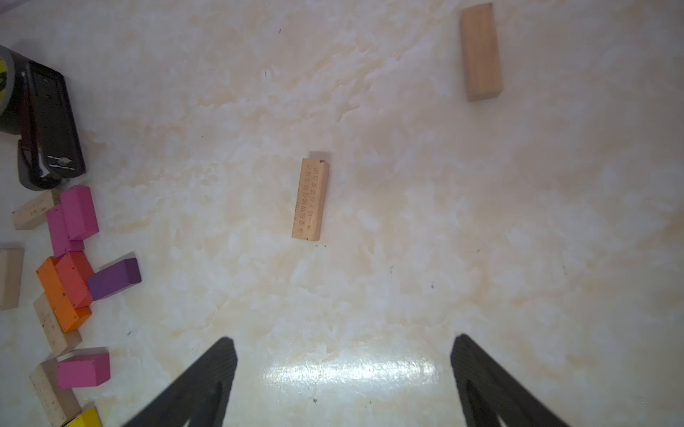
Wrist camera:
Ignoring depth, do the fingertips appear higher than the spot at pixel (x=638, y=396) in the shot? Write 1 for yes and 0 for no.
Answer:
1
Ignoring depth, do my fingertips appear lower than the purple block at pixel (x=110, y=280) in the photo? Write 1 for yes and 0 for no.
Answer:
1
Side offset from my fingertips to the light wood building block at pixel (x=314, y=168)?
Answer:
2.6 cm left
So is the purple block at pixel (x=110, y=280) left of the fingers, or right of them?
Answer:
left
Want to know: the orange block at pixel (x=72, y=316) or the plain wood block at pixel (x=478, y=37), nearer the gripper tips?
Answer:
the plain wood block
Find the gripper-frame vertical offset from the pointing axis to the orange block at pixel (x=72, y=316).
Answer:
14.6 cm down
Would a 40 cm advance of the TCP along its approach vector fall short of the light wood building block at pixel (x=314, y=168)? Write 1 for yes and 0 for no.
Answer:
0
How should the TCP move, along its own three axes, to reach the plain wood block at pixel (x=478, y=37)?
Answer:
12.1 cm right / 12.4 cm up / 19.3 cm forward
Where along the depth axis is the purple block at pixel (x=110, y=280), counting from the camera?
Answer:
28.2 cm
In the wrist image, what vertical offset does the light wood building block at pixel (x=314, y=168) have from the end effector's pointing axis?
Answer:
2.0 cm up
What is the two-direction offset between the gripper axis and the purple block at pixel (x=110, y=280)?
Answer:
27.1 cm left / 10.4 cm down
